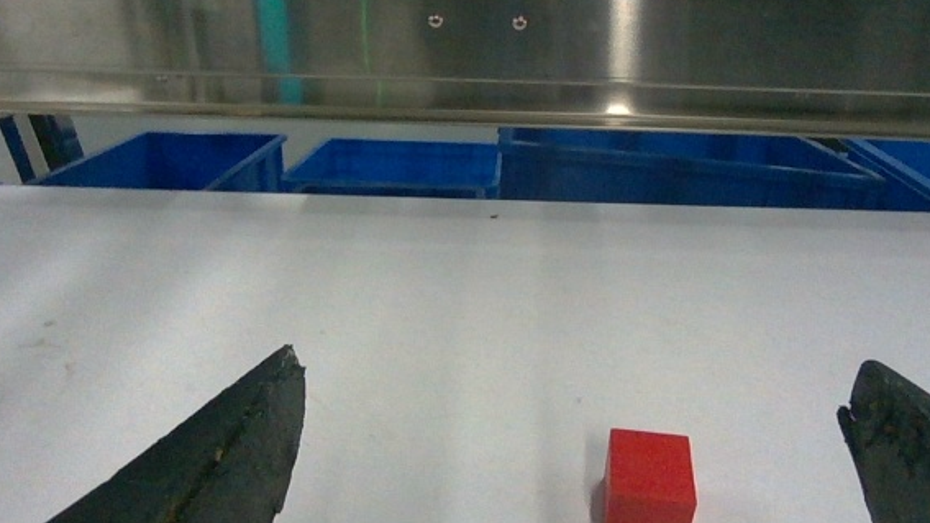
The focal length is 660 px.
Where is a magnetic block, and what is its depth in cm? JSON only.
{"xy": [651, 491], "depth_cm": 26.8}
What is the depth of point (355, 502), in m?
0.303
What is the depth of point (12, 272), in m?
0.453
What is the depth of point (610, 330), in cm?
41.1
